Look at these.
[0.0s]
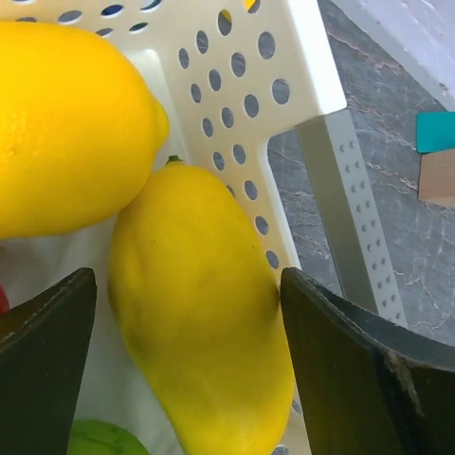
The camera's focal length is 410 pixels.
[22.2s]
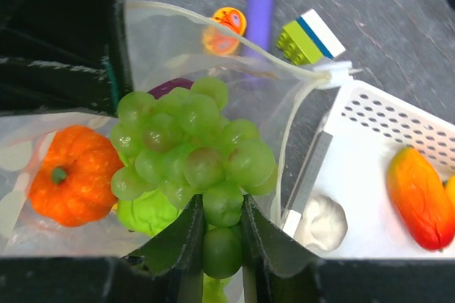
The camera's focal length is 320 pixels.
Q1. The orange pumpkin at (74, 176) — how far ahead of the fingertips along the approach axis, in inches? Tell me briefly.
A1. Approximately 2.5 inches.

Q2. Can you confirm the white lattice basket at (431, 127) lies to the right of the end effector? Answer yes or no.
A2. yes

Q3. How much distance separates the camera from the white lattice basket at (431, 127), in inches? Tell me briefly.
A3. About 12.6 inches.

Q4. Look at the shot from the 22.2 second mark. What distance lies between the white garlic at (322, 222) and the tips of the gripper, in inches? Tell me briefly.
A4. 8.8 inches away.

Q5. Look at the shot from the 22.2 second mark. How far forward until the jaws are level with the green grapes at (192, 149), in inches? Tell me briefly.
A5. 0.4 inches from the fingertips.

